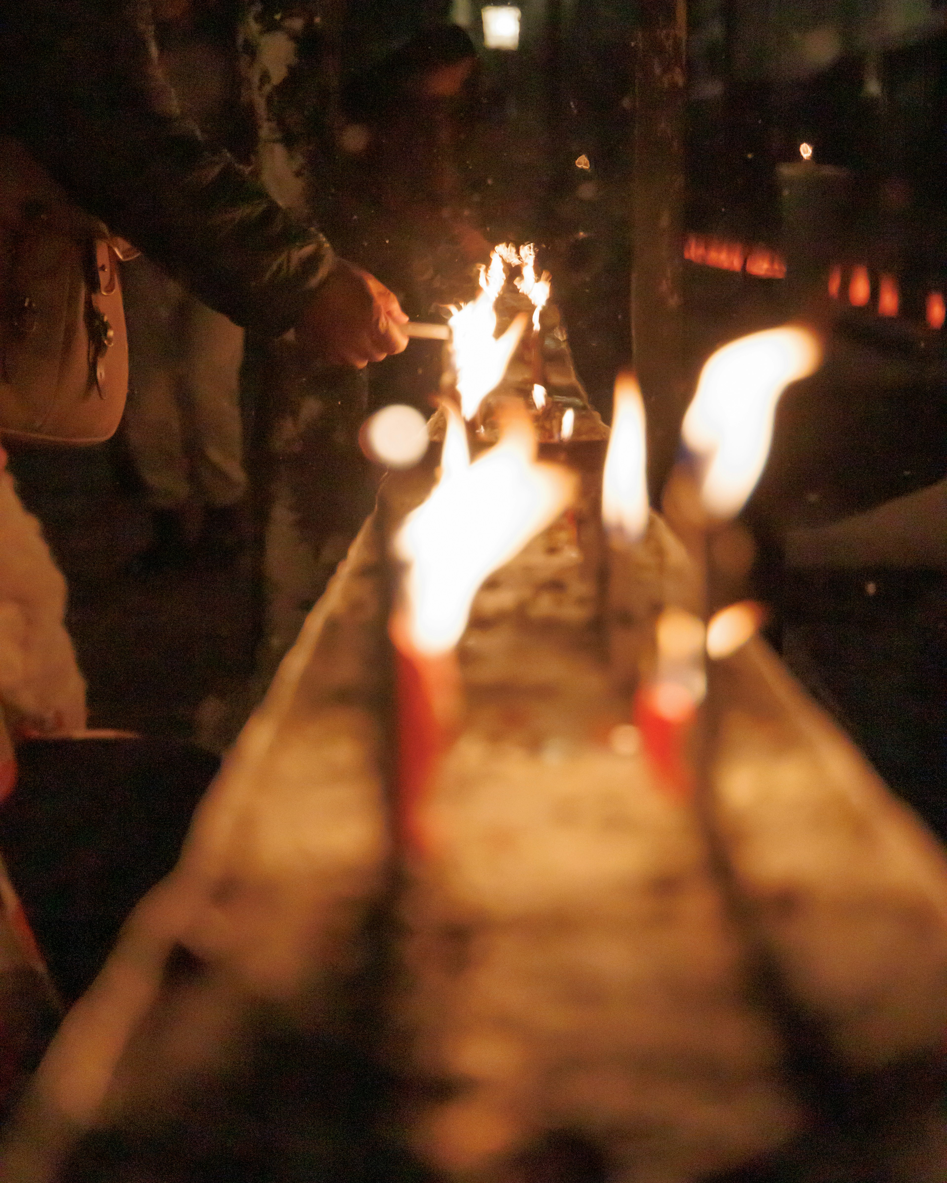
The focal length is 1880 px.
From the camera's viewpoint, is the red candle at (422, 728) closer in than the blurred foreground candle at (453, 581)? yes
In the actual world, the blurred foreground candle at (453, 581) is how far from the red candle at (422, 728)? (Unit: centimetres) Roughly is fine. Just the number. 10
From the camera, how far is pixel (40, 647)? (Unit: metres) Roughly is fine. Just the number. 0.73
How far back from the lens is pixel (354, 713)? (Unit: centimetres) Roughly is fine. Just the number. 58
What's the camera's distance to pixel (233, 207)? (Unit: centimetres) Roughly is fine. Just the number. 67
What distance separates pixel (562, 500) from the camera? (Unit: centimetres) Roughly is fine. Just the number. 76
